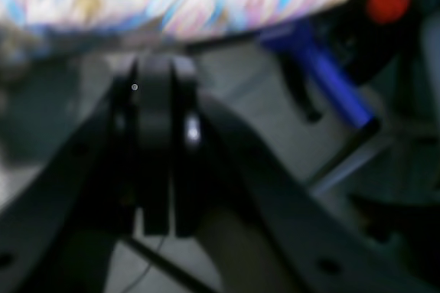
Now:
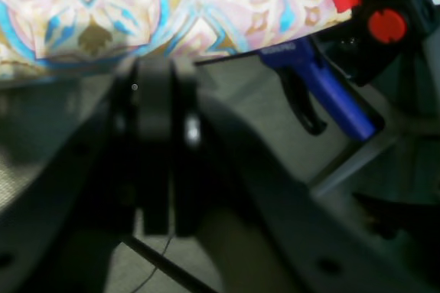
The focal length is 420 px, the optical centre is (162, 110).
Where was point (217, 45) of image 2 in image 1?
[213, 21]
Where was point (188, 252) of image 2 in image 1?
[184, 251]
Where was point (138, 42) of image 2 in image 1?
[132, 12]
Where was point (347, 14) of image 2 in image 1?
out of view
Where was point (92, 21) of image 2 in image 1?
out of view
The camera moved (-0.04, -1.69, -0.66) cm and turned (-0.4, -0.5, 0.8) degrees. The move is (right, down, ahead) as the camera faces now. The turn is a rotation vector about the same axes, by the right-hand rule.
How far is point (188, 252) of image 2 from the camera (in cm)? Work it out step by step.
Same point in image 1: (184, 251)
Lens distortion: small
Without the rotation = (184, 251) rotated by (0.4, 0.5, -0.8) degrees = (190, 247)
Parallax in y = 247 − 252 = -5 px, too small to triangulate
Depth by eye ≈ 107.9 cm
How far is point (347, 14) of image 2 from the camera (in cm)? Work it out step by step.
Same point in image 1: out of view, so can't triangulate
Depth by eye ≈ 27.8 cm
